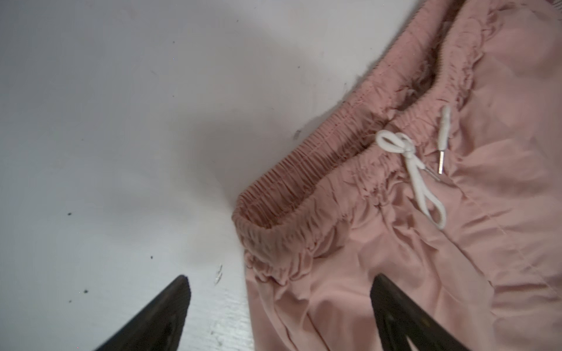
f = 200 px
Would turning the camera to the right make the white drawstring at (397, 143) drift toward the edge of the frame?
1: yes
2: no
2
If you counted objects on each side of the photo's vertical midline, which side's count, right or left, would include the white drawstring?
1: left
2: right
2
